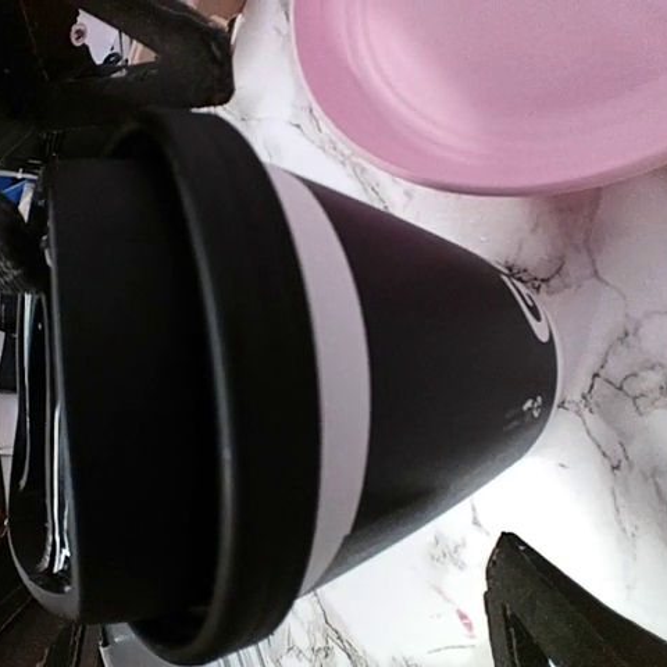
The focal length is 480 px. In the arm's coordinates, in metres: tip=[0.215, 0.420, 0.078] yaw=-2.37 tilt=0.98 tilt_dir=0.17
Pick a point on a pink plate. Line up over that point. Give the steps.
Pink plate: pixel (464, 96)
Where the gripper would land: (473, 496)
Gap right in the picture ≈ 0.007 m
Gap up in the picture ≈ 0.128 m
Picture right, in the arm's axes = (cos(yaw), sin(yaw)) = (cos(-2.37), sin(-2.37)) = (-0.717, -0.697)
Picture up, in the arm's axes = (-sin(yaw), cos(yaw)) = (0.697, -0.717)
Move = gap right × picture right + gap up × picture up = 0.007 × (-0.717, -0.697) + 0.128 × (0.697, -0.717) = (0.084, -0.097) m
New position = tip + move = (0.215, 0.420) + (0.084, -0.097) = (0.299, 0.323) m
Length of the move = √(0.084² + (-0.097)²) = 0.128 m
Lined up to begin with (within 0.02 m)? 0.128 ≥ 0.02, so no
